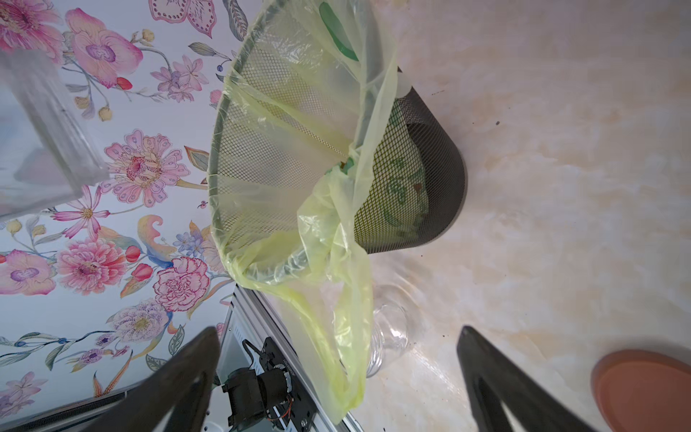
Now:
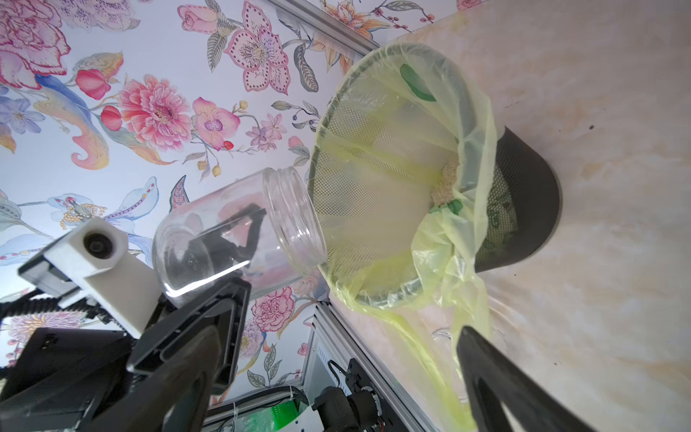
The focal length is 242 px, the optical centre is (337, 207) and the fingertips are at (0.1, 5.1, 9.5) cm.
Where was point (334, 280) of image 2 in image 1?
[227, 251]
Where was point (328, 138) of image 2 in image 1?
[240, 86]
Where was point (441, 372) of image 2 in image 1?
[331, 350]
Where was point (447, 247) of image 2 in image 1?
[334, 212]
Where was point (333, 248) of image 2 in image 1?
[236, 217]
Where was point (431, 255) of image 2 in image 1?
[317, 221]
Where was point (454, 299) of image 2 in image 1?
[340, 273]
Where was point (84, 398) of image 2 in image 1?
out of view
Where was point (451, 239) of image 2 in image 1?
[334, 202]
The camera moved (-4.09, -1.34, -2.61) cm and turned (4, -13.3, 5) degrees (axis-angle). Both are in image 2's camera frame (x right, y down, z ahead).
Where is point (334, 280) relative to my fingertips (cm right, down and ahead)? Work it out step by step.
In image 1: (227, 251)
Lens distortion: small
With the camera's turn undone = (227, 251) rotated by (-4, 13.3, -5) degrees = (293, 272)
Shift in x = 293 - 334 = -41 px
Pixels from centre = 293 - 337 = -44 px
Depth = (focal length * move right - pixels from centre * move ahead) / shift = (242 * (-4.09) - (-44) * (-2.61)) / (-41) = (-989.78 - 114.84) / (-41) = -1104.62 / (-41) = 26.9 cm
Right of the camera: about -0.3 cm
Down from the camera: about 7.5 cm
Offset = (right, down, depth) - fingertips = (-0.3, 7.5, 26.9) - (0.1, 5.1, 9.5) = (-0.4, 2.4, 17.4) cm
Between the fingers? no
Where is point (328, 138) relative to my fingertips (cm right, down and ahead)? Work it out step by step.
In image 1: (240, 86)
Lens distortion: small
With the camera's turn undone = (240, 86) rotated by (-4, 13.3, -5) degrees = (294, 119)
Shift in x = 294 - 328 = -34 px
Pixels from centre = 294 - 337 = -43 px
Depth = (focal length * move right - pixels from centre * move ahead) / shift = (242 * (-4.09) - (-43) * (-2.61)) / (-34) = (-989.78 - 112.23) / (-34) = -1102.01 / (-34) = 32.4 cm
Right of the camera: about -1.2 cm
Down from the camera: about -8.7 cm
Offset = (right, down, depth) - fingertips = (-1.2, -8.7, 32.4) - (0.1, 5.1, 9.5) = (-1.3, -13.8, 22.9) cm
Between the fingers? no
